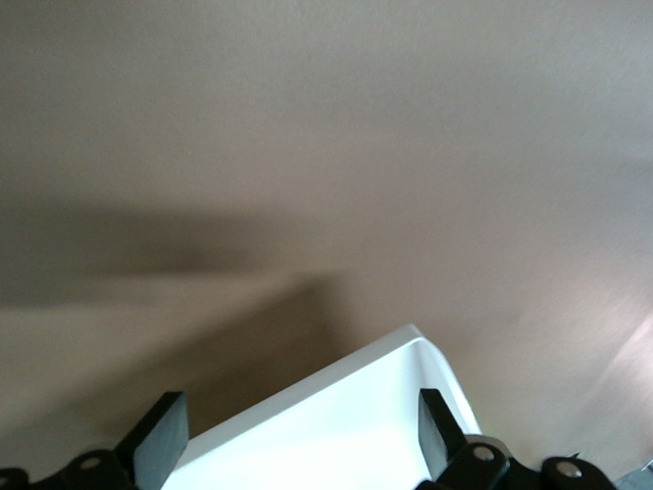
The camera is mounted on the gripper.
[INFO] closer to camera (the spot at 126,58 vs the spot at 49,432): The spot at 126,58.
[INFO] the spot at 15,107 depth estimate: 16 cm.
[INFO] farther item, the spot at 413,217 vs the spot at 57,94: The spot at 413,217.
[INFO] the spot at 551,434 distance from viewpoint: 65 cm.
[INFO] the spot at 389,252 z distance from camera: 28 cm.
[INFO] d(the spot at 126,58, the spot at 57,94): 3 cm.
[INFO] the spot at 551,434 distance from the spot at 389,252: 58 cm.
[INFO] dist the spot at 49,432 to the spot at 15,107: 20 cm.
